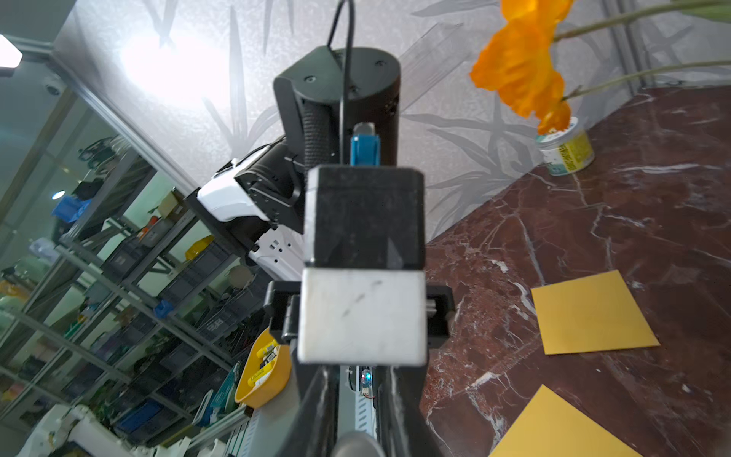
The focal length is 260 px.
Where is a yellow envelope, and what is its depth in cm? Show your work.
Location: (590, 315)
Opposite edges: (586, 277), (602, 350)
Span in pixels = √((602 − 586)² + (350 − 277)²) = 75 px
Real span ≈ 10.2 cm
Depth = focal length × real span ÷ span in pixels = 260 × 10.2 ÷ 75 = 35.4 cm
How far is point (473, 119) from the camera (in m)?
0.659
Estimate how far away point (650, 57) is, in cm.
55.9
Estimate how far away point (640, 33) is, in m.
0.545
